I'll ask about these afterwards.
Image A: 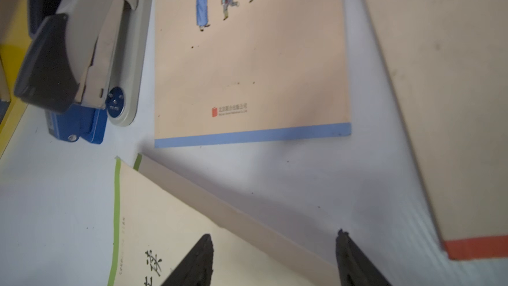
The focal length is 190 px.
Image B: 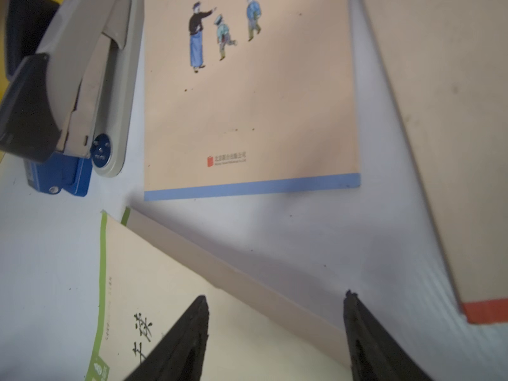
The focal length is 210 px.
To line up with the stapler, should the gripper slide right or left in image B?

Left.

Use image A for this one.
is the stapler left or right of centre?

Left.

